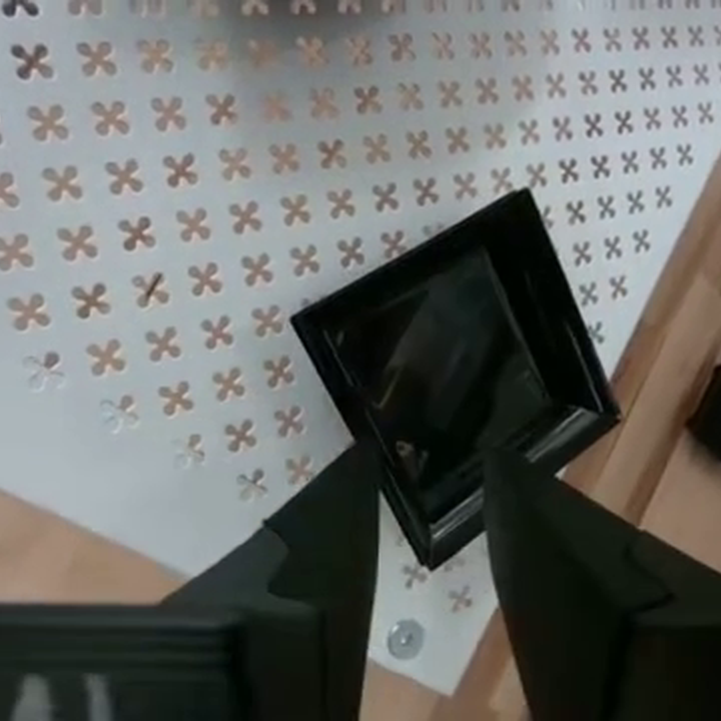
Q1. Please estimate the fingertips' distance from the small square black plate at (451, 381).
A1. 45 mm.

